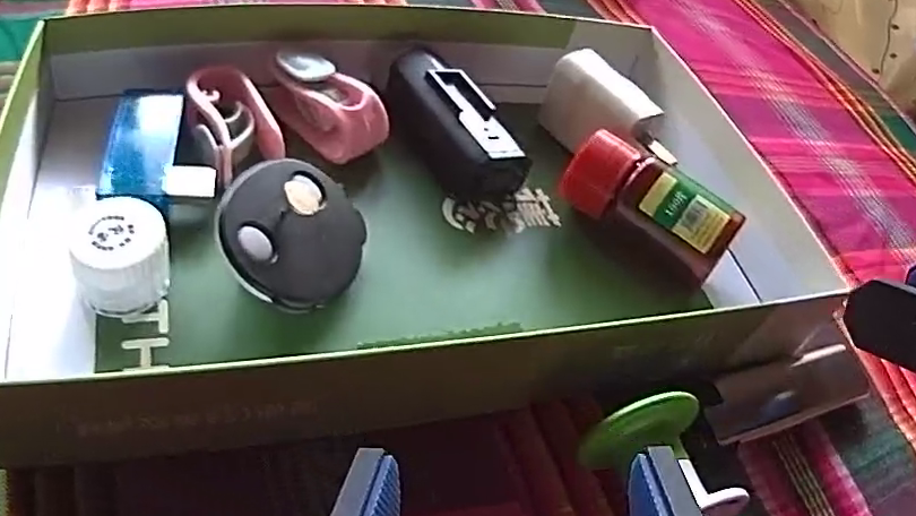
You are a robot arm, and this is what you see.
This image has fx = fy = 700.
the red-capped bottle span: 56 mm
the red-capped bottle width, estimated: 29 mm
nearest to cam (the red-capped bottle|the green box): The green box
